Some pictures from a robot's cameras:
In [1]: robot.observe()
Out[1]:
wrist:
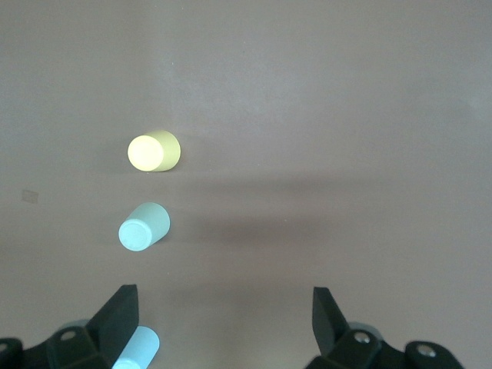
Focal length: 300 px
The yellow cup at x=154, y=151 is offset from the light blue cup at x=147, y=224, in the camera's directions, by 1.6 cm right, 11.6 cm up and 1.4 cm back.
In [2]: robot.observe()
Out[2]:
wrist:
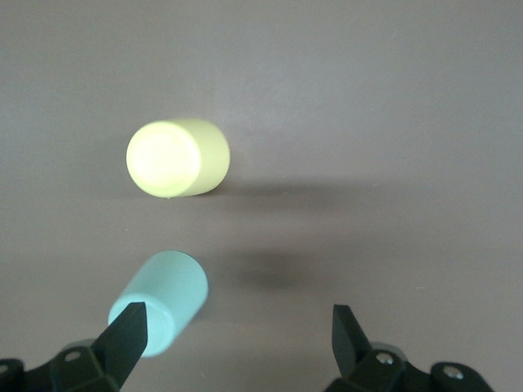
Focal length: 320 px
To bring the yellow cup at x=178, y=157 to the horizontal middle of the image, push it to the right.
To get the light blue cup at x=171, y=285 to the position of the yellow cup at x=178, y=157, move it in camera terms 1.9 cm right, 10.7 cm up and 4.7 cm back.
